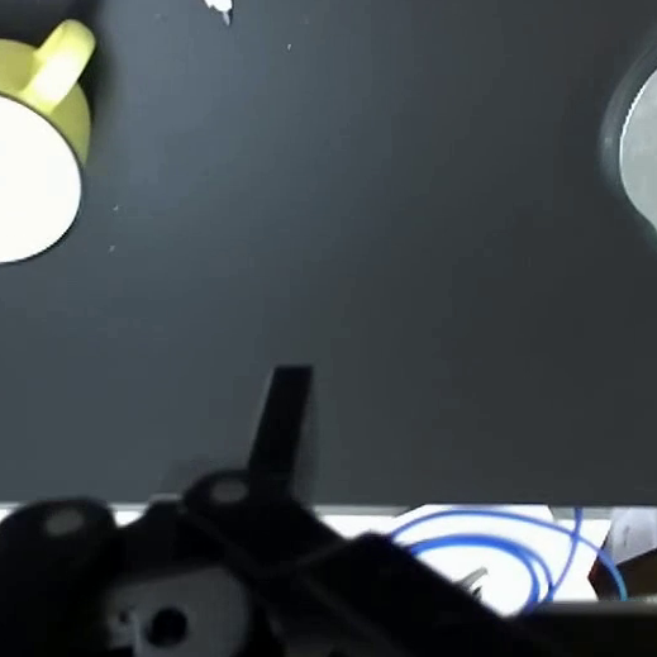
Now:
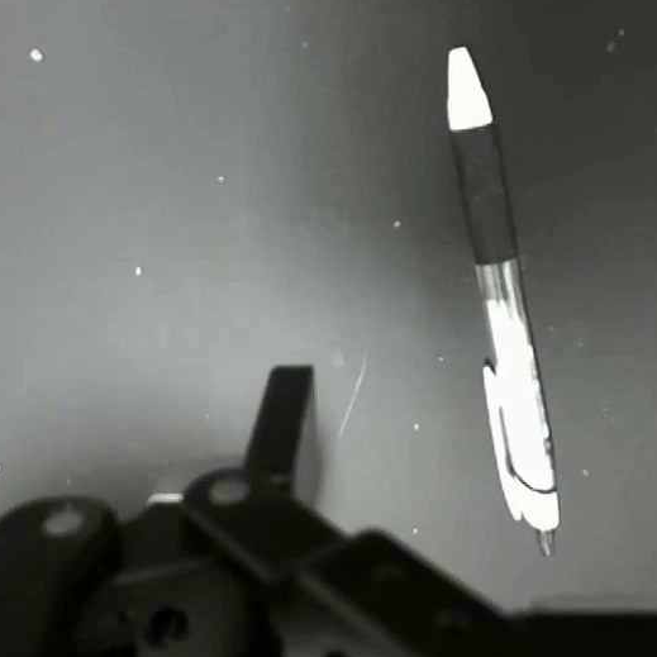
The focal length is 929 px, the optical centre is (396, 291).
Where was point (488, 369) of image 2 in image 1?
out of view
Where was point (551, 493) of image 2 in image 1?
out of view
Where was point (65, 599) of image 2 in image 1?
on the gripper
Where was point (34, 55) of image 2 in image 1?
out of view
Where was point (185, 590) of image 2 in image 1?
on the gripper
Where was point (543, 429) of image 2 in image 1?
out of view
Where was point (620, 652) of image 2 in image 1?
on the gripper
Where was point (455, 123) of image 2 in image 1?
out of view
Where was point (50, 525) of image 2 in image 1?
on the gripper
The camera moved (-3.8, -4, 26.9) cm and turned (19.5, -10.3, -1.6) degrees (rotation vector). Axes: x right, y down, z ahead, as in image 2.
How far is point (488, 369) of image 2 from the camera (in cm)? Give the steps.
In image 1: out of view, so can't triangulate
Depth by eye ≈ 25.3 cm
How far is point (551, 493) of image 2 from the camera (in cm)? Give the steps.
In image 1: out of view, so can't triangulate
Depth by eye ≈ 26.2 cm
